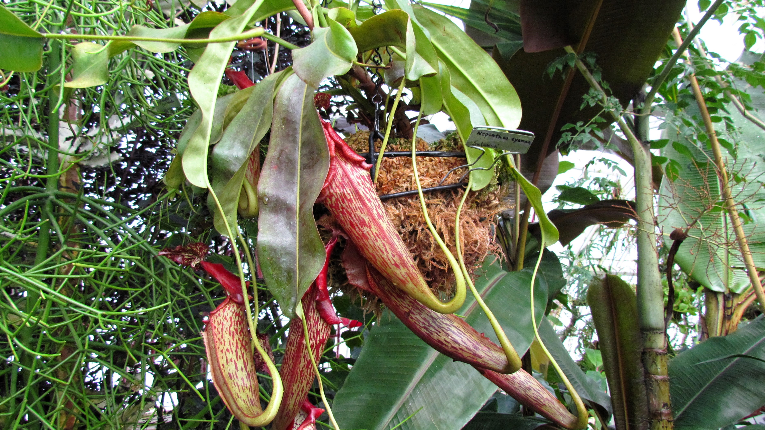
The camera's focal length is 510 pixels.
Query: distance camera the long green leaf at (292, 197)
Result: 56.1 centimetres
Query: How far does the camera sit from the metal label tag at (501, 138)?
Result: 59.4 centimetres
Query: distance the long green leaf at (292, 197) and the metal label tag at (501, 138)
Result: 24.8 centimetres
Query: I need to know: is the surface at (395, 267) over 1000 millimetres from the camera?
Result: no
